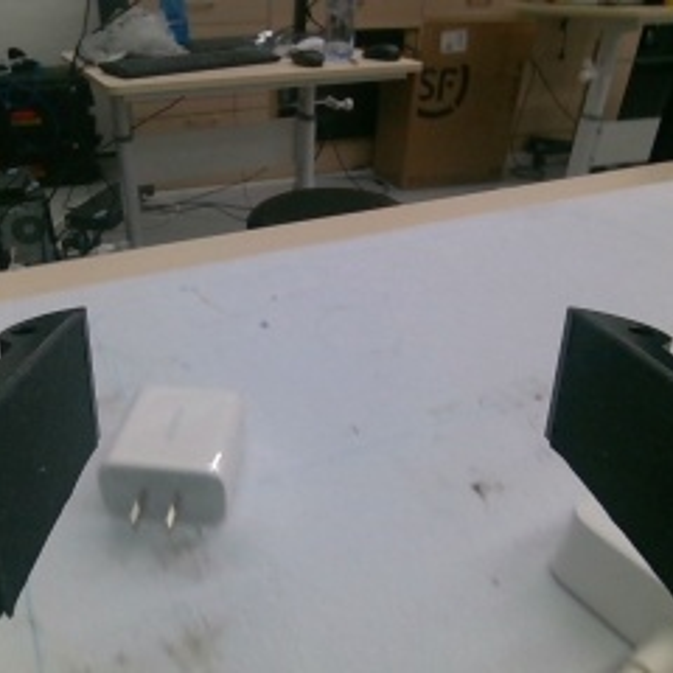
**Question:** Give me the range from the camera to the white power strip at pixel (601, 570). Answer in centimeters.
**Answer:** 18.9 centimeters

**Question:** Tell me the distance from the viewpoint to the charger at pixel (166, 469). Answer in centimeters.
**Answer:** 21.3 centimeters

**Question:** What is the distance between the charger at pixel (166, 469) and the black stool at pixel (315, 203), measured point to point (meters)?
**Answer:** 1.049 meters

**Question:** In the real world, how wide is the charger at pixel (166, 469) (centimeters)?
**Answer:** 4.6 centimeters

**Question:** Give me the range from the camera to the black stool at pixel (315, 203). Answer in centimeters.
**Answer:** 120.7 centimeters

